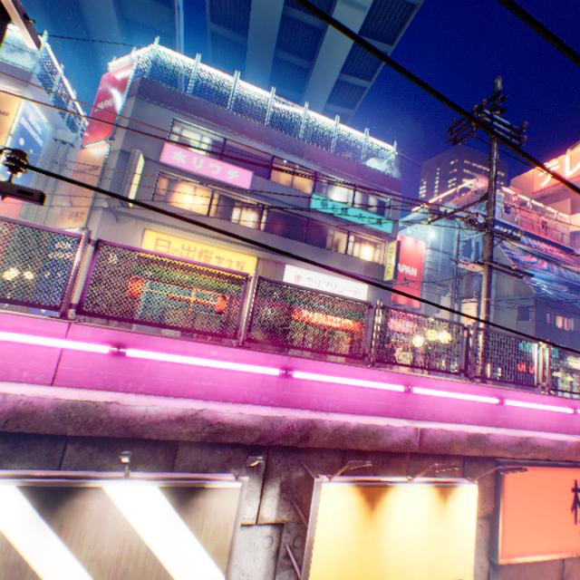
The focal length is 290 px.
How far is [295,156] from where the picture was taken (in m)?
17.0

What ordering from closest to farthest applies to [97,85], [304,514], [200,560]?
[200,560], [304,514], [97,85]

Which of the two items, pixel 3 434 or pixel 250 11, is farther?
pixel 250 11

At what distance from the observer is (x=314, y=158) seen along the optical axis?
17359 millimetres

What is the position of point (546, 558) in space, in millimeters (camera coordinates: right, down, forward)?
(4949, 5176, 5586)

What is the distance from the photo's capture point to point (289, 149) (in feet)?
55.4

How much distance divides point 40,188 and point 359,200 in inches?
787

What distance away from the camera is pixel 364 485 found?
376cm

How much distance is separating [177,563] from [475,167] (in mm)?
89513

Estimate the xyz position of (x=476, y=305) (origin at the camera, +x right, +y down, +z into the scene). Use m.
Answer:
(13.32, 1.13, 20.73)

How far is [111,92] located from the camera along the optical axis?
49.8 ft

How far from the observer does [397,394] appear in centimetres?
523

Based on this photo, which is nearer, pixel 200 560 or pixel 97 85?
pixel 200 560

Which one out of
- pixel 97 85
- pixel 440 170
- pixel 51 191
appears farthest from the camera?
pixel 440 170

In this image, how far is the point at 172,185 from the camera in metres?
15.1

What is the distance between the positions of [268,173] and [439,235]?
1386cm

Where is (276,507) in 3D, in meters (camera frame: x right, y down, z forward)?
(-0.18, 2.98, 3.98)

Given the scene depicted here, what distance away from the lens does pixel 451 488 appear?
4203 mm

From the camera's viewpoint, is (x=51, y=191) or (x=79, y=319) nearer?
(x=79, y=319)

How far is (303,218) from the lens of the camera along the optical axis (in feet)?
56.6

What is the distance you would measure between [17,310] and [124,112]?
463 inches

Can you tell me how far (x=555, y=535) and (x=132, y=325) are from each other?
593 inches

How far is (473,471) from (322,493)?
3.35 meters
